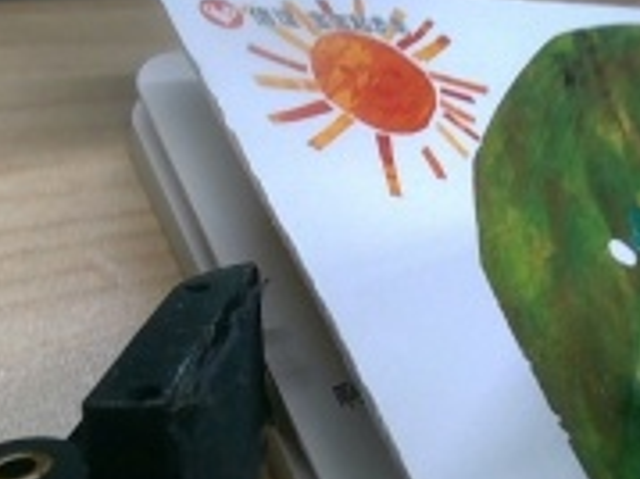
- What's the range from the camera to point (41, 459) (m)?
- 0.066 meters.
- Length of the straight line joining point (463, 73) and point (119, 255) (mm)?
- 70 millimeters.
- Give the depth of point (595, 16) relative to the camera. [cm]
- 17.9 centimeters.
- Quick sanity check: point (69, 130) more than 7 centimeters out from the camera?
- Yes.
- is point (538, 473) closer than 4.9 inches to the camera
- Yes.
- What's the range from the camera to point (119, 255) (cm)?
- 12.9 centimeters.
